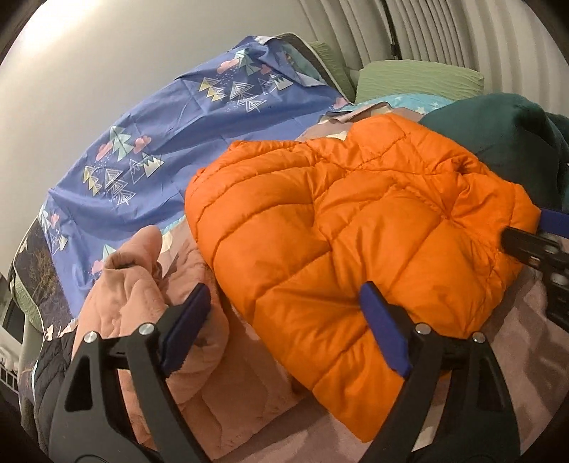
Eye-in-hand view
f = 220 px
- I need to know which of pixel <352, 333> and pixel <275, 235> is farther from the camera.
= pixel <275, 235>
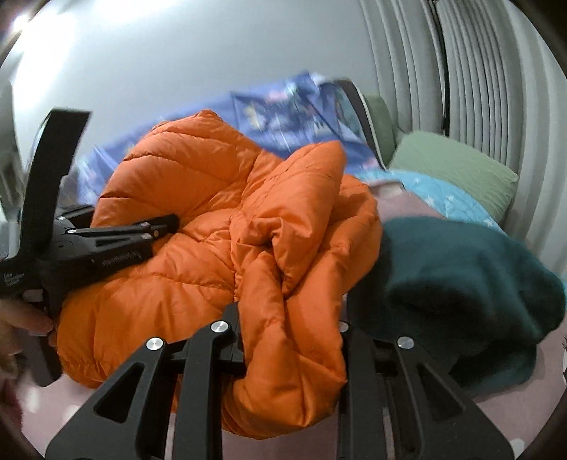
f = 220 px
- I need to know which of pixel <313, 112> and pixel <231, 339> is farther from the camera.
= pixel <313, 112>
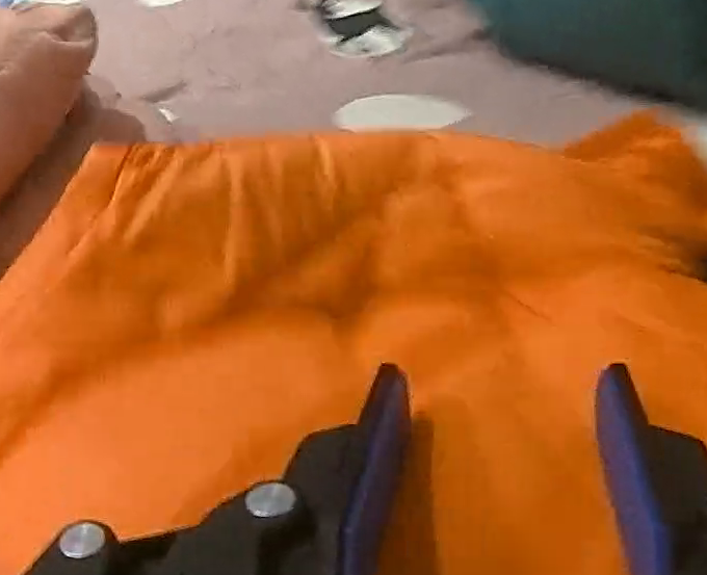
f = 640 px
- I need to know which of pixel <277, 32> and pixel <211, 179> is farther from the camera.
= pixel <277, 32>
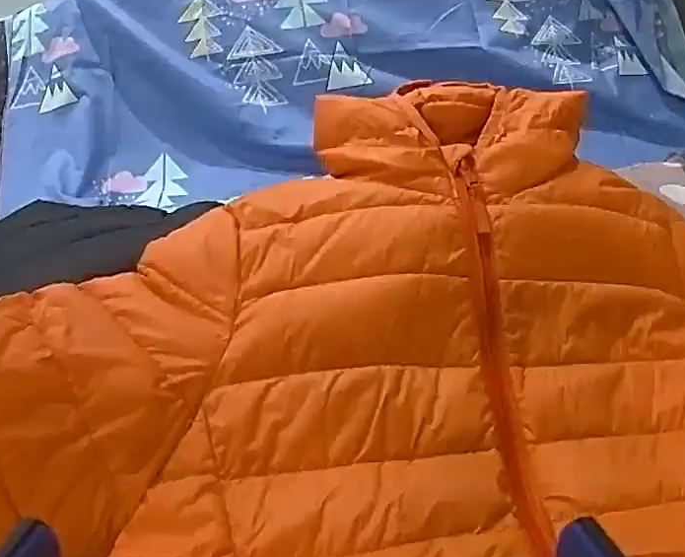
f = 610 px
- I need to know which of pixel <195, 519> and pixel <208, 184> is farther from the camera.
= pixel <208, 184>
